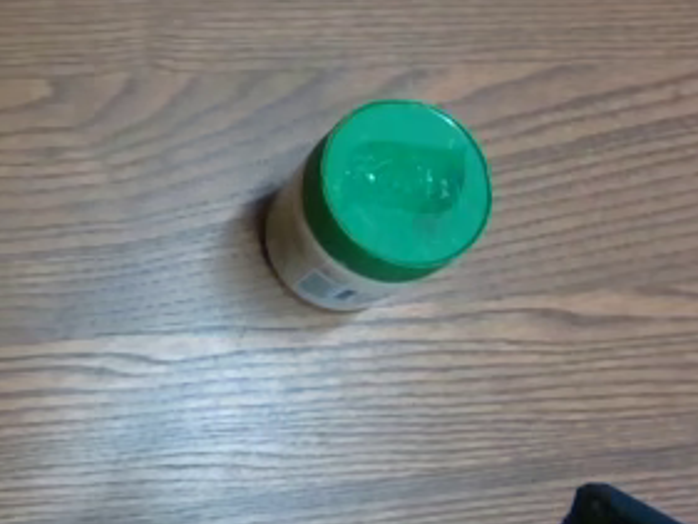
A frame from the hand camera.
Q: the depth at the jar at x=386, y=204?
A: 0.295 meters.
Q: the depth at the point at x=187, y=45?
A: 0.378 meters.
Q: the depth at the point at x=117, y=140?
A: 0.355 meters.
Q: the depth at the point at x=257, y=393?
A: 0.349 meters.
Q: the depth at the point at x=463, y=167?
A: 0.310 meters.
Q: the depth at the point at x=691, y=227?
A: 0.443 meters.
